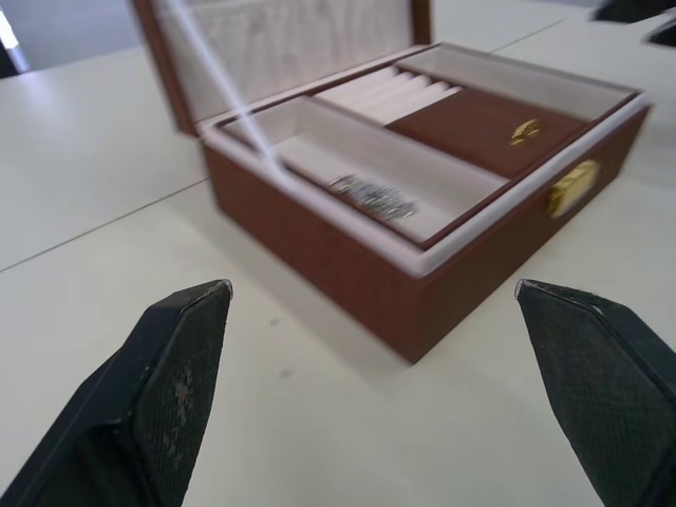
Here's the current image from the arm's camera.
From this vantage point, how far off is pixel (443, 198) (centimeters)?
Looks like 20.5 centimetres.
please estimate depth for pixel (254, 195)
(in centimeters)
I'd say 21.9 centimetres.
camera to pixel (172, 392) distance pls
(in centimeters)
6.6 centimetres or so.
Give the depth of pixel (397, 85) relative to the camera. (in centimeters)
Somewhere near 27.9 centimetres.
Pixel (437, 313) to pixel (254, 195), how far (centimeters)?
Approximately 11.2 centimetres.
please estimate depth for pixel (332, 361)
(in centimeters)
Pixel (332, 361) sits about 18.3 centimetres away.
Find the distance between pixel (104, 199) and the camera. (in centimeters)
Somewhere near 29.1 centimetres.
